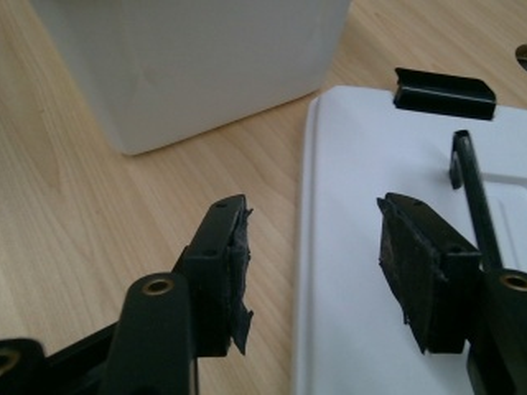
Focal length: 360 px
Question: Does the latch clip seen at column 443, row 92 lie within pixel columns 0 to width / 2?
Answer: no

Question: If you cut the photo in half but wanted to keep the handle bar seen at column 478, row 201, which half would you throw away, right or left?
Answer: left

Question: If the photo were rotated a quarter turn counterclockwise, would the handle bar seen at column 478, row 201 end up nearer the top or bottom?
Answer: top

